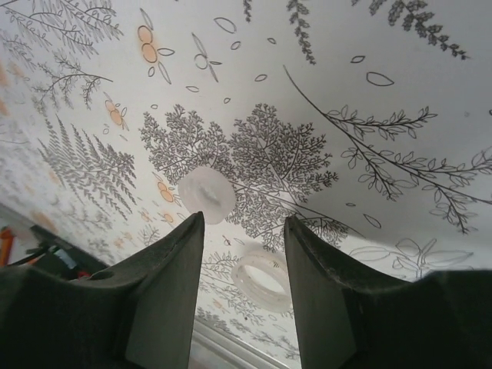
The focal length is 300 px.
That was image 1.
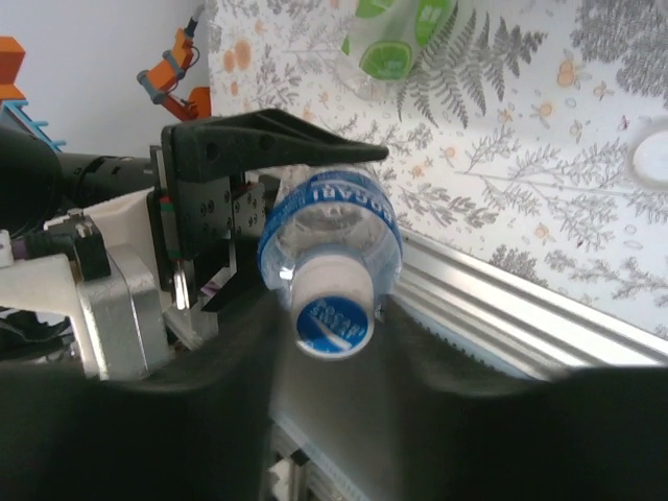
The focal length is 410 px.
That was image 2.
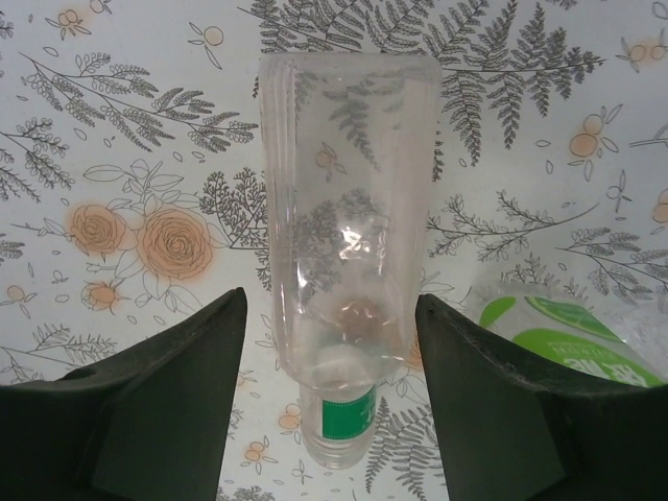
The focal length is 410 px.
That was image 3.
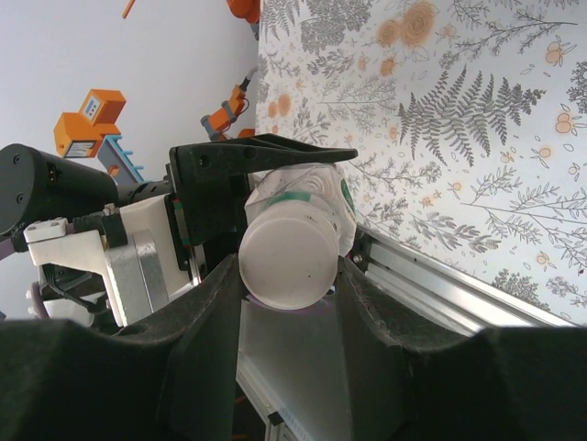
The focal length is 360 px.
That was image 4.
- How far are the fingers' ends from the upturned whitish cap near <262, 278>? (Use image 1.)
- 6.5 cm
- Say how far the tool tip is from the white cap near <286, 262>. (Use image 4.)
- 1.5 cm
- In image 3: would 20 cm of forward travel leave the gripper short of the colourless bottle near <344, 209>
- No
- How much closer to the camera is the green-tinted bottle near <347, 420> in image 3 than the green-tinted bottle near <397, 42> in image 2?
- 13.5 cm
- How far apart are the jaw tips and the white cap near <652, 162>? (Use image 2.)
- 25.6 cm
